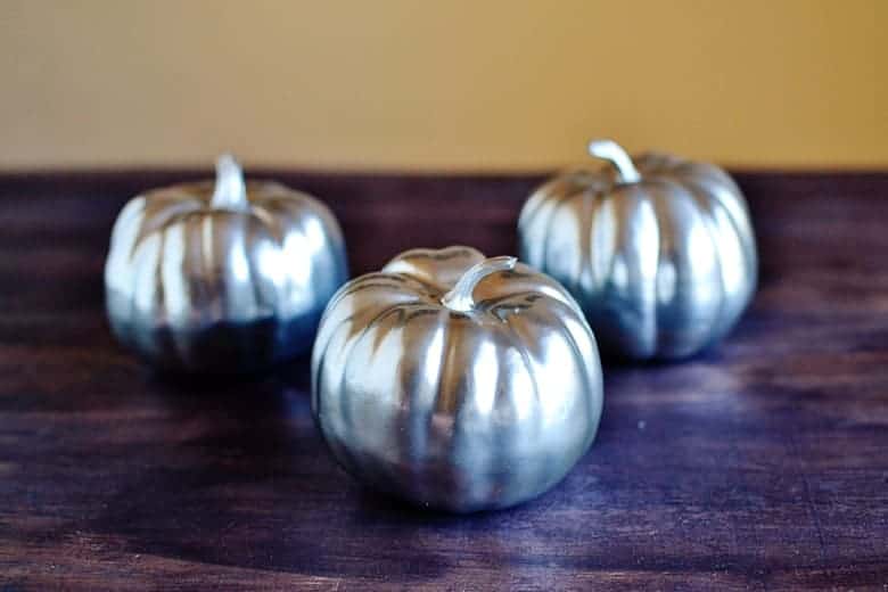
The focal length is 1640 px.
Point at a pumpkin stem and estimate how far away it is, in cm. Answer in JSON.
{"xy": [473, 280], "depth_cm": 46.2}
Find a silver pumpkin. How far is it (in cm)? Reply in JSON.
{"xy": [455, 379], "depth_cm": 44.3}
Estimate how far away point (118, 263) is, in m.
0.532
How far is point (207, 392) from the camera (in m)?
0.541
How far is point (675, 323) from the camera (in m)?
0.533
